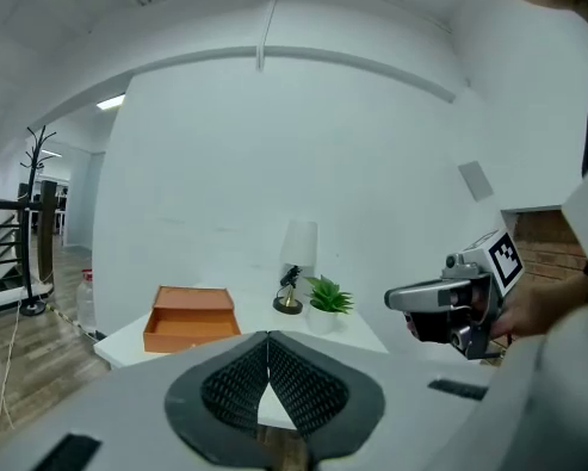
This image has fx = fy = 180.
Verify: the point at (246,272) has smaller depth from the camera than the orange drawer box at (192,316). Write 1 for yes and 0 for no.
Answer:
0
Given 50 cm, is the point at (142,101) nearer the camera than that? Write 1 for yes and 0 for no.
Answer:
0
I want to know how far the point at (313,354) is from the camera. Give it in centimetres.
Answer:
7.8
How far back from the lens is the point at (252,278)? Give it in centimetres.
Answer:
84.7
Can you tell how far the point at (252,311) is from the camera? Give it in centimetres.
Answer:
65.6
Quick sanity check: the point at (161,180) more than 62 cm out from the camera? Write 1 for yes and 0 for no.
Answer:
1
